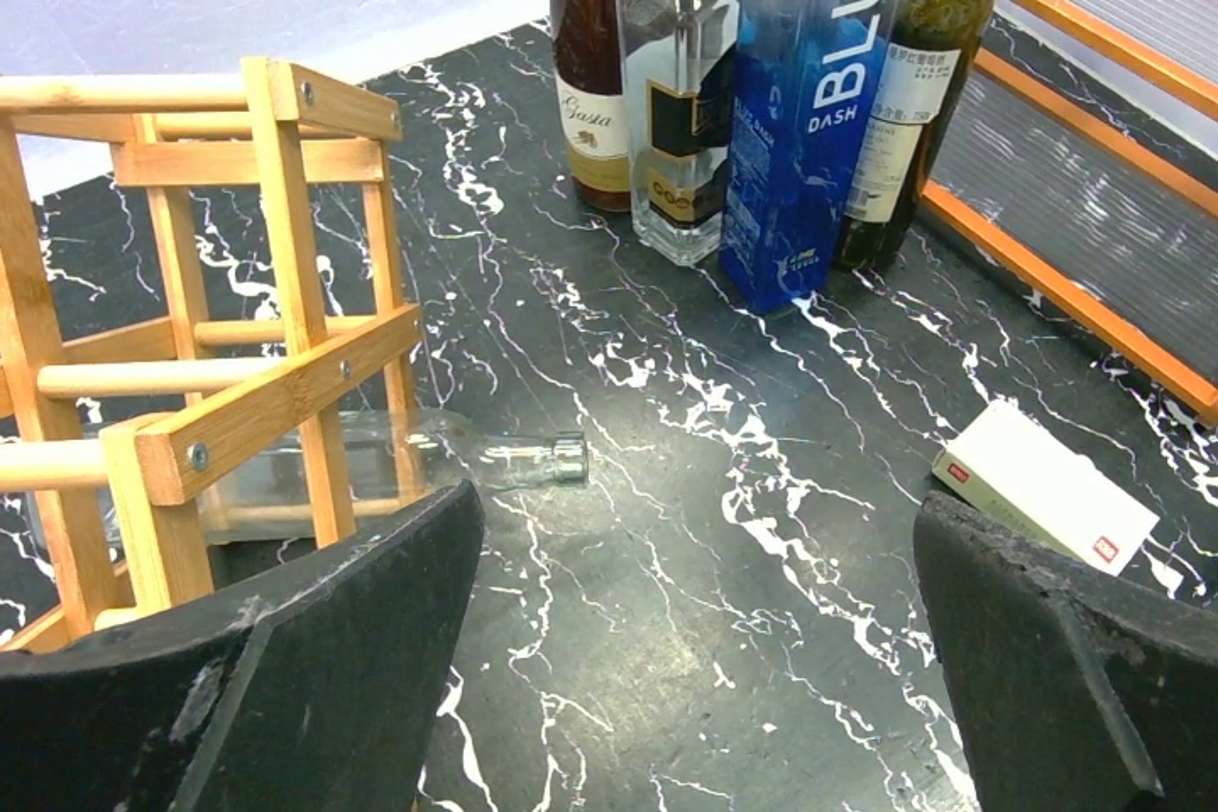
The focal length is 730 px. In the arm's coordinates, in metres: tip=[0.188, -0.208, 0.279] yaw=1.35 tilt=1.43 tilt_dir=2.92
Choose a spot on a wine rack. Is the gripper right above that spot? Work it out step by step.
Wine rack: at (273, 395)
Spot straight below the gripper: (668, 717)
Gap right in the picture ≈ -0.134 m
Gap up in the picture ≈ 0.064 m
Picture right, in the arm's axes = (cos(yaw), sin(yaw)) = (cos(1.35), sin(1.35)) = (0.219, 0.976)
Picture up, in the arm's axes = (-sin(yaw), cos(yaw)) = (-0.976, 0.219)
Move = gap right × picture right + gap up × picture up = -0.134 × (0.219, 0.976) + 0.064 × (-0.976, 0.219) = (-0.092, -0.117) m
New position = tip + move = (0.188, -0.208) + (-0.092, -0.117) = (0.096, -0.325) m
Length of the move = √((-0.092)² + (-0.117)²) = 0.149 m
Lined up (within 0.02 m)? 0.149 ≥ 0.02, so no
